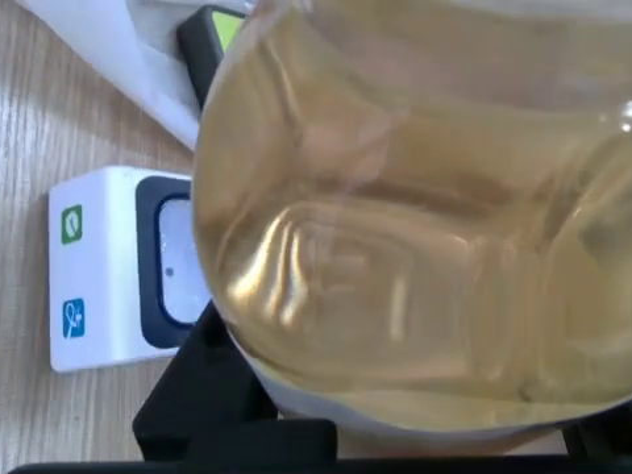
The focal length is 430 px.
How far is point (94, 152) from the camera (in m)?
0.24
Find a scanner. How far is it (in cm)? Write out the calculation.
Location: (116, 282)
Edges: (122, 167), (131, 361)
Span in pixels = sqrt((131 - 122)^2 + (361 - 167)^2) = 194 px
True span ≈ 8.9 cm
Depth = focal length * true span / span in pixels = 430 * 8.9 / 194 = 19.7 cm
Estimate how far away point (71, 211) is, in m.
0.20
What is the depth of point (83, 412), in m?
0.21
